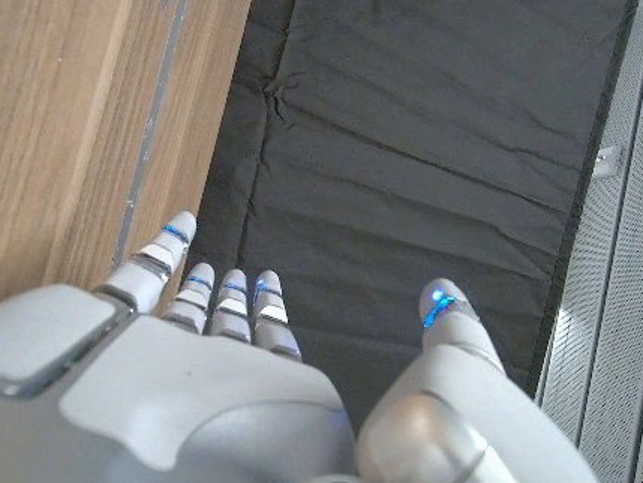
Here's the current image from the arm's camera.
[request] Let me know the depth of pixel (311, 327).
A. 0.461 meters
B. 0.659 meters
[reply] B
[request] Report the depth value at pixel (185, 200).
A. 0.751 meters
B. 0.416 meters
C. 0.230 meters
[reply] B
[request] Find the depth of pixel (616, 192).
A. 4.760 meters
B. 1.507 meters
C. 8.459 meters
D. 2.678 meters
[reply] B
